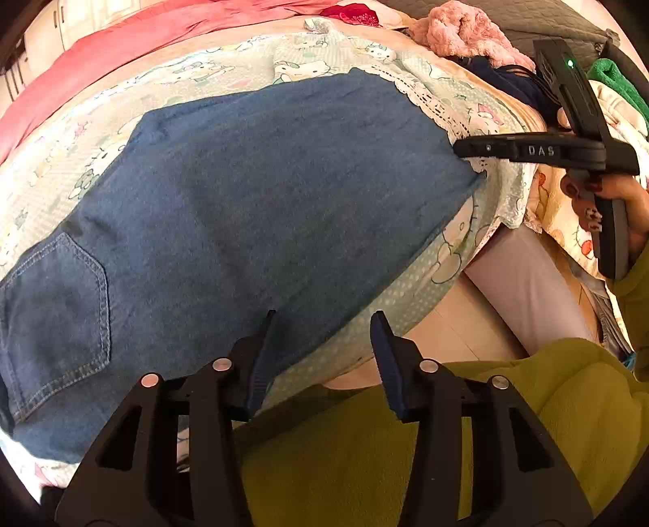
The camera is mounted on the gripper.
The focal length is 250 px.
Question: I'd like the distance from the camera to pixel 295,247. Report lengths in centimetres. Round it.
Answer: 13 cm

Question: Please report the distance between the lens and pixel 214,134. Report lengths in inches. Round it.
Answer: 6 in

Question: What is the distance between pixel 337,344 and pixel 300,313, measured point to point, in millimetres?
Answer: 32 mm

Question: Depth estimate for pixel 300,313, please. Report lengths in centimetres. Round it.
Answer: 12 cm

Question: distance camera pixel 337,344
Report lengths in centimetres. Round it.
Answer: 14 cm

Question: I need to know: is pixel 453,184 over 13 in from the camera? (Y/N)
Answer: N

